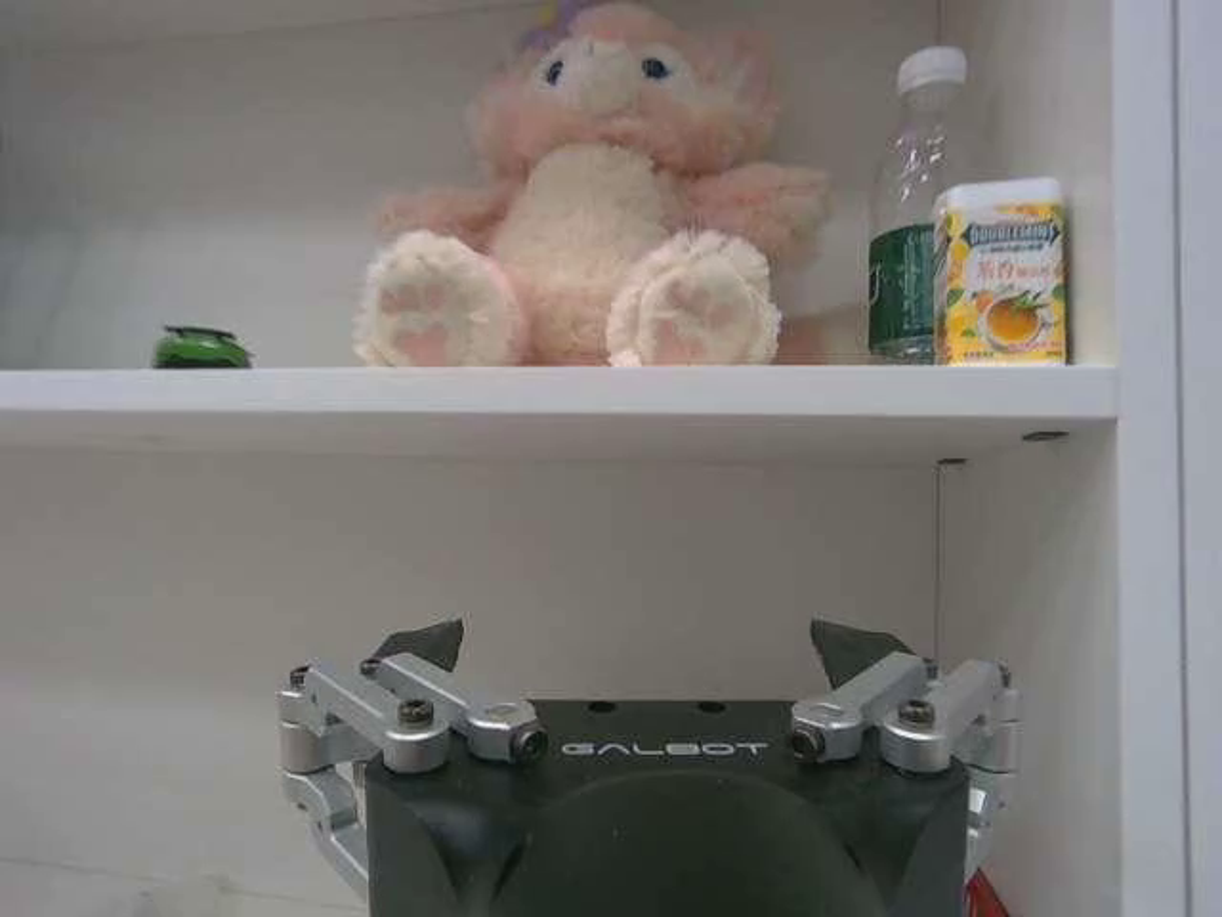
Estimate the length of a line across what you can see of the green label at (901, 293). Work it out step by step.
Physical span ≈ 5.3 cm
Edges: (901, 228), (901, 339)
Span in the image = 339 - 228 = 111 px
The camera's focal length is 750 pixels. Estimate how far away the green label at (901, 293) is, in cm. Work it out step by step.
Depth = focal length × physical span / span in the image = 750 × 5.3 / 111 = 35.8 cm
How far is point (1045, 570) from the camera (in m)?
0.306
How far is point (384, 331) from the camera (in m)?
0.318
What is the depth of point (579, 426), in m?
0.323
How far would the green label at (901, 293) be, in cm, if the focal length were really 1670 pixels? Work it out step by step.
Depth = focal length × physical span / span in the image = 1670 × 5.3 / 111 = 79.7 cm
